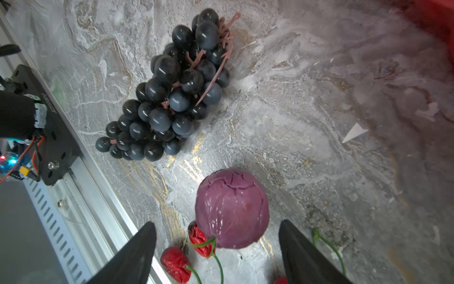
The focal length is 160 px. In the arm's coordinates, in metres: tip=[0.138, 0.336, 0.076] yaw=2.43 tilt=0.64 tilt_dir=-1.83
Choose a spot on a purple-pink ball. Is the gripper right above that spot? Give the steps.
Purple-pink ball: at (232, 209)
Where the gripper would land: (218, 224)
Gap right in the picture ≈ 0.008 m
Gap up in the picture ≈ 0.009 m
Picture right, in the arm's axes = (cos(yaw), sin(yaw)) = (cos(2.43), sin(2.43)) = (-0.757, 0.653)
Picture up, in the arm's axes = (-sin(yaw), cos(yaw)) = (-0.653, -0.757)
Move = gap right × picture right + gap up × picture up = 0.008 × (-0.757, 0.653) + 0.009 × (-0.653, -0.757) = (-0.012, -0.002) m
Target = tip + move = (0.138, 0.336) + (-0.012, -0.002) = (0.126, 0.334) m
Length of the move = √((-0.012)² + (-0.002)²) = 0.012 m
Lined up (within 0.02 m)? 0.012 < 0.02, so yes
